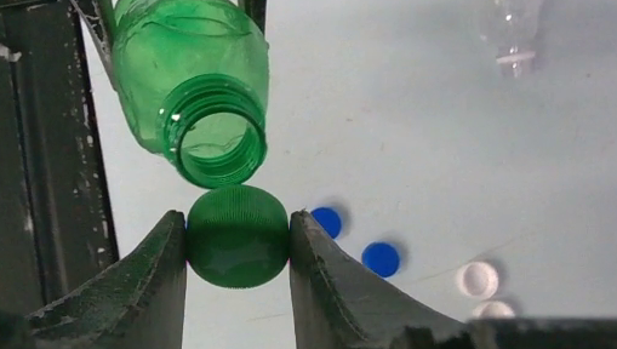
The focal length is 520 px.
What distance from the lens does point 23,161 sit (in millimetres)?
419

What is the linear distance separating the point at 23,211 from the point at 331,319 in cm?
41.4

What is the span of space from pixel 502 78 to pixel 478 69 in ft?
0.08

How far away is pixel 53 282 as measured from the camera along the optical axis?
1.347 ft

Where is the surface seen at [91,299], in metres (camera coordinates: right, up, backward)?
(-0.035, -0.020, -0.082)

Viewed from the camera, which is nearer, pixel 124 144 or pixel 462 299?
pixel 124 144

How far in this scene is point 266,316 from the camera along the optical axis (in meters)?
0.44

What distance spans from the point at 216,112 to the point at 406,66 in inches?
14.65

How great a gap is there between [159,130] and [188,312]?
1.004ft

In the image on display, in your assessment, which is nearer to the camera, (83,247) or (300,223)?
(300,223)

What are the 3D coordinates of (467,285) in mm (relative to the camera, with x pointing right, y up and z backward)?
(133, -94, -466)

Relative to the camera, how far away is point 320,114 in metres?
0.47

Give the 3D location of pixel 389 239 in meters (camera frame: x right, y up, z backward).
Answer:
(0.068, -0.056, -0.467)

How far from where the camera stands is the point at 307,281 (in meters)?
0.09

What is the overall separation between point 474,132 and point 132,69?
388mm

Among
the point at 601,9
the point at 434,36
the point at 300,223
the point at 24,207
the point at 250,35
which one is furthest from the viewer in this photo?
the point at 601,9

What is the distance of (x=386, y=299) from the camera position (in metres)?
0.09

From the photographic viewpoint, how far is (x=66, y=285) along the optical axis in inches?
16.24

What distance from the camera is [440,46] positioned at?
1.646 ft

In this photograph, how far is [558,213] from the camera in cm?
49.7

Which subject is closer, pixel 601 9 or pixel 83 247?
pixel 83 247

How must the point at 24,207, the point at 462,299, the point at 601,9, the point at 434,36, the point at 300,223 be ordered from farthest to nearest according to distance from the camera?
1. the point at 601,9
2. the point at 434,36
3. the point at 462,299
4. the point at 24,207
5. the point at 300,223

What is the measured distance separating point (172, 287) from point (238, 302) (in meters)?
0.35
